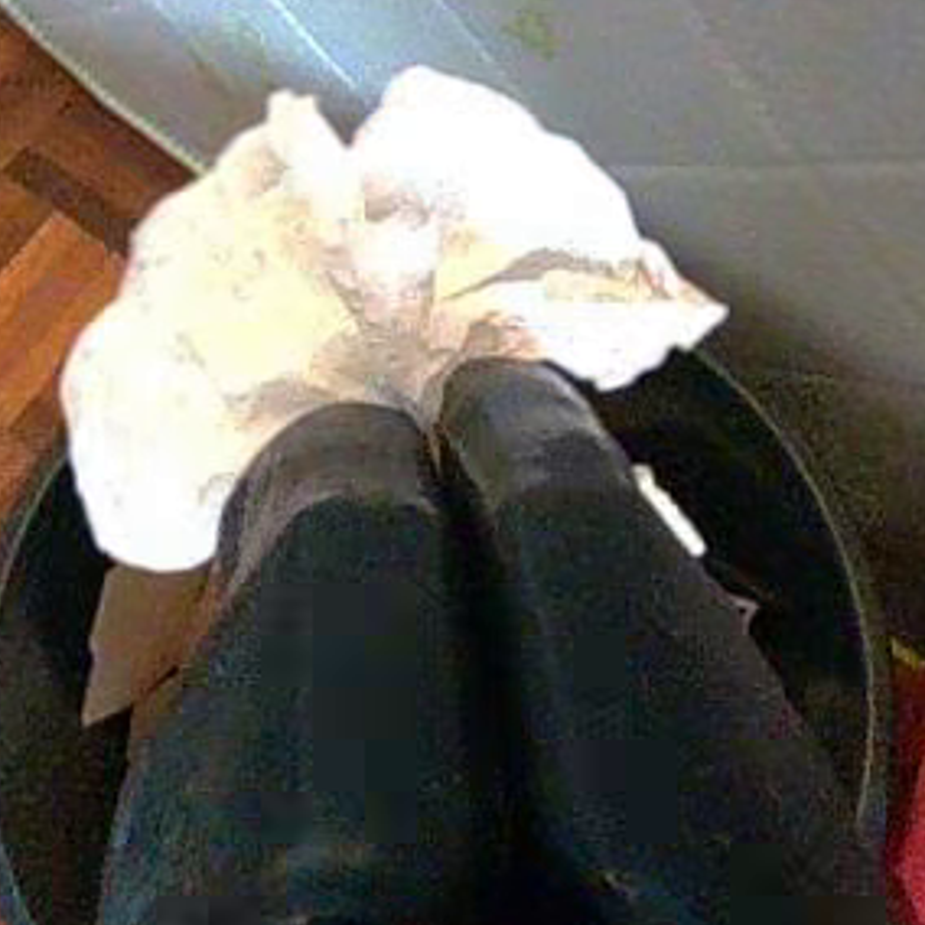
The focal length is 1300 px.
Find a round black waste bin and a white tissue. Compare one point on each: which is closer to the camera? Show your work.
Round black waste bin: at (43, 773), depth ≈ 42.7 cm
White tissue: at (320, 275), depth ≈ 11.5 cm
Depths: 11.5 < 42.7
Answer: white tissue
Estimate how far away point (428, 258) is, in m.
0.113
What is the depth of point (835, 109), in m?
0.301
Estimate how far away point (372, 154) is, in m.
0.124
